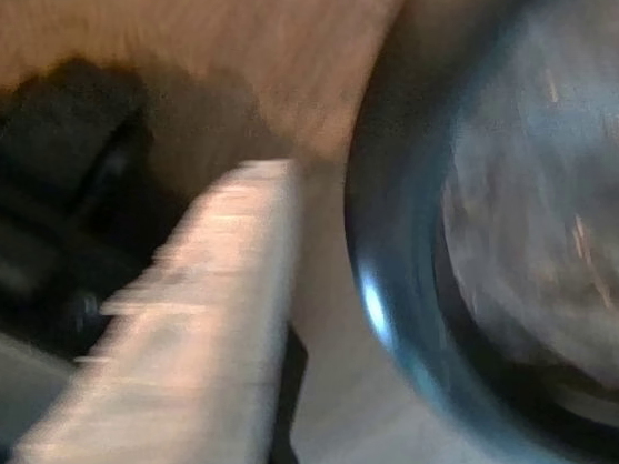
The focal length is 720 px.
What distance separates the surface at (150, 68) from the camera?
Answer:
52.5 cm
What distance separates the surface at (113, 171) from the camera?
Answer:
48.3 cm
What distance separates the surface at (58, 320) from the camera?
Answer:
37.5 cm
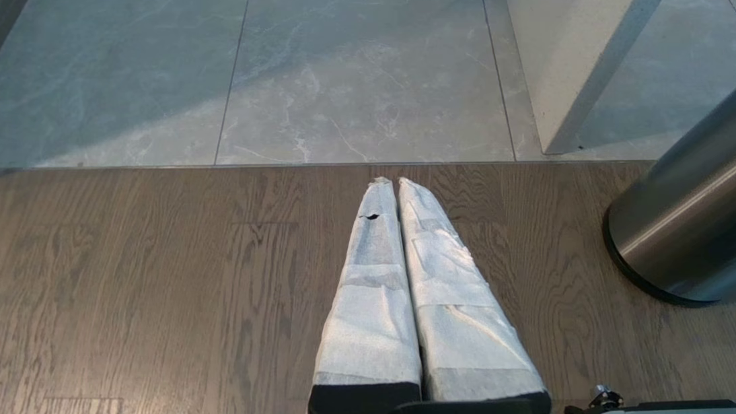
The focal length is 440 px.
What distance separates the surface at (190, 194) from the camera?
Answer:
84.5 cm
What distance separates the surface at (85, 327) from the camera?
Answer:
71.5 cm
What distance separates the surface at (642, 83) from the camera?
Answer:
98.5 cm
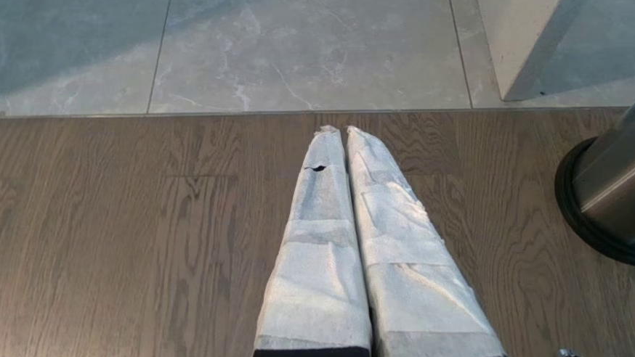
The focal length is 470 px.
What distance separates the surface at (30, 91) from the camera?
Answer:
89.5 cm
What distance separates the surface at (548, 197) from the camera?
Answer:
80.1 cm
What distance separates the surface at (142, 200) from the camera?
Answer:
79.1 cm
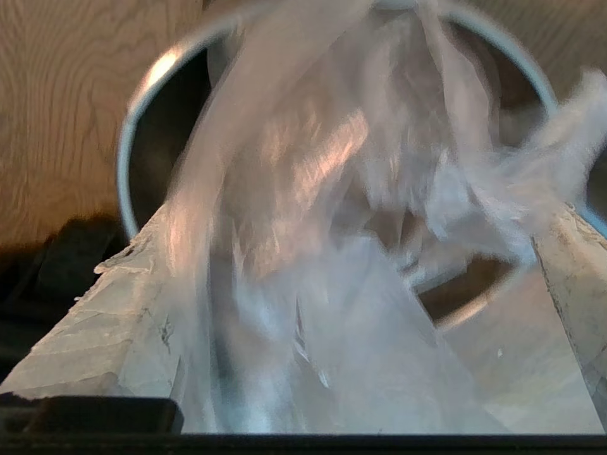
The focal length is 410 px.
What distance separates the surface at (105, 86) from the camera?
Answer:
43.6 cm
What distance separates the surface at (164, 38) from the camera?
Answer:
40.9 cm
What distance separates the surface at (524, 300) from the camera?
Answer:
67.6 cm
